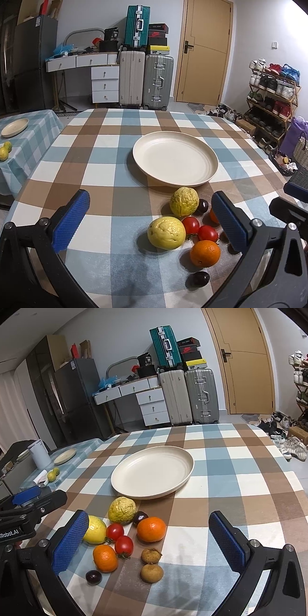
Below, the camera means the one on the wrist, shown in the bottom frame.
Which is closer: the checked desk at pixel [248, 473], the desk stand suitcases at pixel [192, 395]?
The checked desk.
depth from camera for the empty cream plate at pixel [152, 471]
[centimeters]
Approx. 36.6 cm.
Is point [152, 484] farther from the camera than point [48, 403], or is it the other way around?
Point [48, 403].
